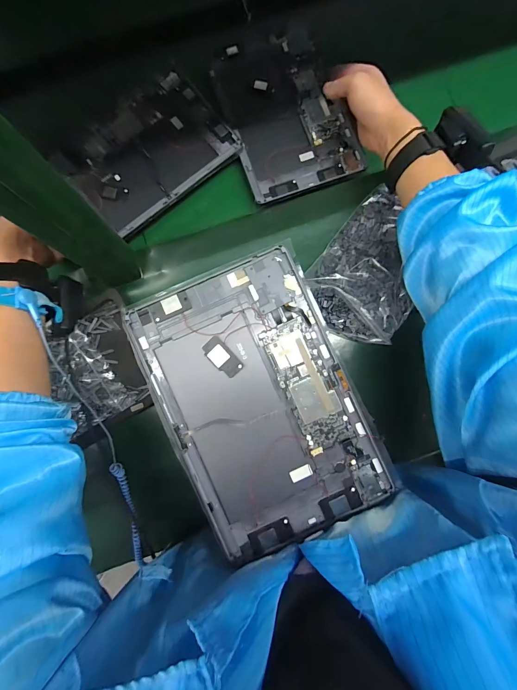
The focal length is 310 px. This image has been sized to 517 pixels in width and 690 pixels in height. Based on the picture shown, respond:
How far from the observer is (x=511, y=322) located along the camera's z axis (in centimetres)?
25.0

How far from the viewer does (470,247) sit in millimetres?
275

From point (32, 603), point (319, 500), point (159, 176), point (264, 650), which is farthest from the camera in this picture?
point (159, 176)

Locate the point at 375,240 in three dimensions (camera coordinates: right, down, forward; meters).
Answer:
(0.159, -0.142, 0.418)

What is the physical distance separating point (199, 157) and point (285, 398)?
35.8 cm

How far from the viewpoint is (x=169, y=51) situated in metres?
0.446

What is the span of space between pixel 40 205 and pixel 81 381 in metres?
0.225

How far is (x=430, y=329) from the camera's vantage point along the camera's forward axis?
296 millimetres

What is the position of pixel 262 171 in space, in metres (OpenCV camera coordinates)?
(0.006, -0.246, 0.436)

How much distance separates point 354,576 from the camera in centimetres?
19.0

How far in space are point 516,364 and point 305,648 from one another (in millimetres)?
237

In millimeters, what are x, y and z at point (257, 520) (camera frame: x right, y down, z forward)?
(-1, 164, 286)

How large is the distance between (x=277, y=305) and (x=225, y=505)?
0.192 meters

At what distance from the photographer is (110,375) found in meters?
0.401

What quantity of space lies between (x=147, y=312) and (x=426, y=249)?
280mm

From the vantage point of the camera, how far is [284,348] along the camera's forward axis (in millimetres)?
289

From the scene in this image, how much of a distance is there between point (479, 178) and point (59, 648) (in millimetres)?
481

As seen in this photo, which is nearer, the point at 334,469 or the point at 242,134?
the point at 334,469

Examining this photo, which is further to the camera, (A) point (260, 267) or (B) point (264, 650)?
(A) point (260, 267)

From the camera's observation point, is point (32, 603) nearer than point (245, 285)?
Yes

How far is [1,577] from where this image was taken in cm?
19.5

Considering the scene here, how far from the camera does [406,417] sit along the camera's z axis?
442mm

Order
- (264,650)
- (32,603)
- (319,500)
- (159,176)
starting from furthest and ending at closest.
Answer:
(159,176)
(319,500)
(32,603)
(264,650)
